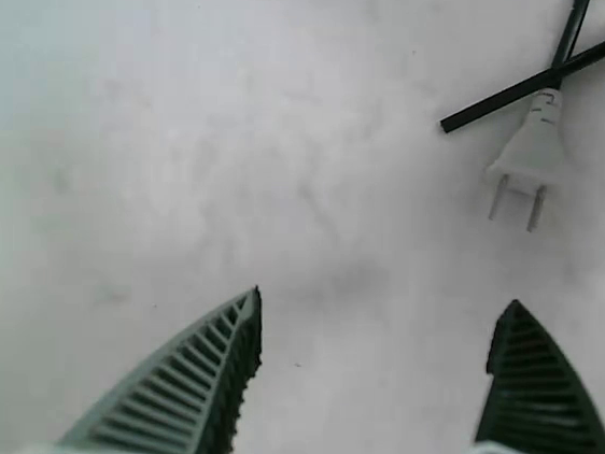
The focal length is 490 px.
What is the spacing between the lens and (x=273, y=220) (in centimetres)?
16.2

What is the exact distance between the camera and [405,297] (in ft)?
0.509

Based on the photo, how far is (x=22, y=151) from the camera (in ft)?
0.566

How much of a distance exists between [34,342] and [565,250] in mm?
173

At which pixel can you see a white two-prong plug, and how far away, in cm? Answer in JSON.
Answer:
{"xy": [531, 156], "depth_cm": 15.3}

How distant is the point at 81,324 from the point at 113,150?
6.1 centimetres

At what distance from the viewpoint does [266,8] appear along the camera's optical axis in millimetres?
171

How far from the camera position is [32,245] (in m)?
0.167

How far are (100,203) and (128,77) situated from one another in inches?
1.84

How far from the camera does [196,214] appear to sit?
0.164m

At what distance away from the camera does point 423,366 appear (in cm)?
15.3

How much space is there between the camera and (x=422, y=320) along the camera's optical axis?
0.154 m

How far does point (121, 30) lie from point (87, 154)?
48 mm

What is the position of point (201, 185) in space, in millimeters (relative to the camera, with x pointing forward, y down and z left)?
(165, -14, 34)

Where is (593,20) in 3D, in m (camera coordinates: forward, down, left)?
(0.161, -0.067, -0.094)
